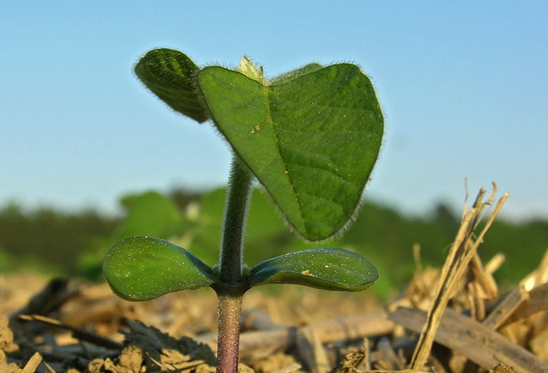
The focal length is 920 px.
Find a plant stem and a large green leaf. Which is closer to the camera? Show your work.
Plant stem: at (235, 223), depth ≈ 15.3 cm
Large green leaf: at (301, 138), depth ≈ 13.0 cm
Compare the depths: 13.0 < 15.3
Closer to the camera: large green leaf
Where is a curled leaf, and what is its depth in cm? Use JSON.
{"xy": [317, 269], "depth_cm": 14.7}
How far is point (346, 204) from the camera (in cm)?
12.3
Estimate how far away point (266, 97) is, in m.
0.135
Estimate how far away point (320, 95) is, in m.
0.135
